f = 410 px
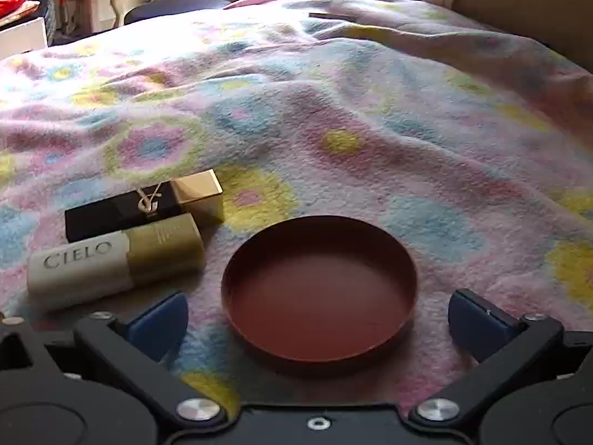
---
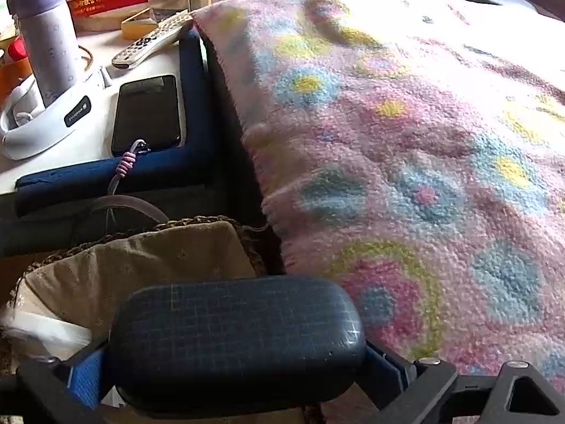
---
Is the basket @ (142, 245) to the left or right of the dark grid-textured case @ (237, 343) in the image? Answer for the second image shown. left
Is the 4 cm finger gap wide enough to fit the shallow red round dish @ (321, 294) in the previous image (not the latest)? no
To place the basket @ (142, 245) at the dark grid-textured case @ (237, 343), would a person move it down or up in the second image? down
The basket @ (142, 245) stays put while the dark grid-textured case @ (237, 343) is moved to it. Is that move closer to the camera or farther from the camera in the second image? farther
